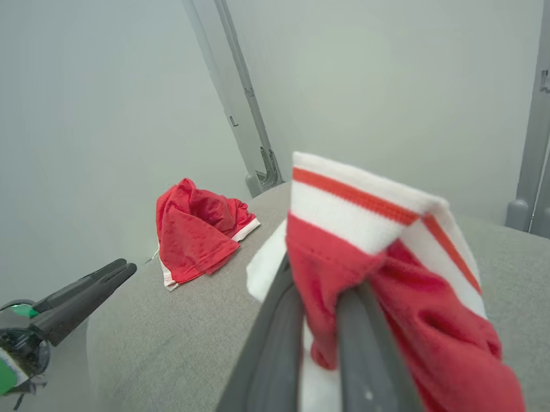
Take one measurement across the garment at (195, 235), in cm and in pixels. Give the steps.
Physical span ≈ 14.3 cm
Endpoints: (158, 198), (223, 263)
Span in the image = √((223 - 158)² + (263 - 198)²) = 92 px
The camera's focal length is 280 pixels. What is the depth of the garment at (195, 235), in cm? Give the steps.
Depth = focal length · physical span / span in the image = 280 · 14.3 / 92 = 43.5 cm
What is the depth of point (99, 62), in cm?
71.0
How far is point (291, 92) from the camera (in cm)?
95.1
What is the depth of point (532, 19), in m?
0.440
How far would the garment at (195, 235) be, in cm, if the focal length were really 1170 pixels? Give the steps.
Depth = focal length · physical span / span in the image = 1170 · 14.3 / 92 = 181.9 cm
